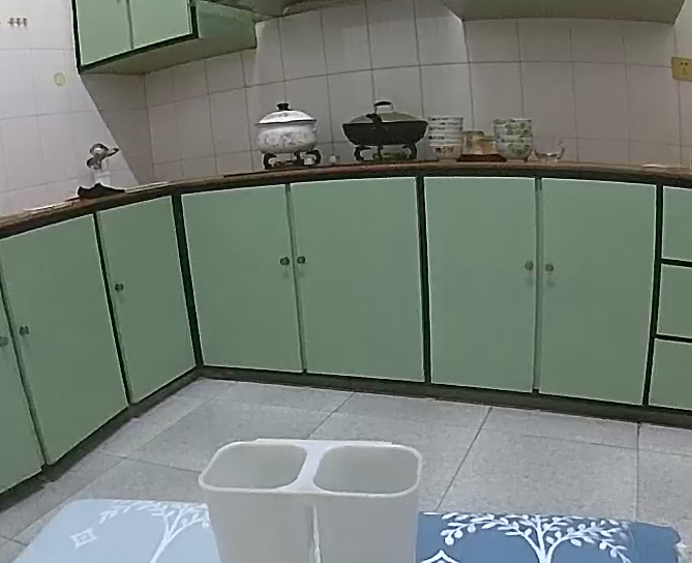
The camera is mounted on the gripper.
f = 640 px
* **range to pixel column 19, row 269:** 1.63 meters.
* **pixel column 671, row 476 depth value:** 1.51 meters.
* **depth of pixel column 251, row 544:** 0.41 meters.
* **depth to pixel column 41, row 67:** 2.34 meters.
* **depth reading for pixel column 34, row 339:** 1.68 meters.
* **pixel column 58, row 164 depth:** 2.45 meters.
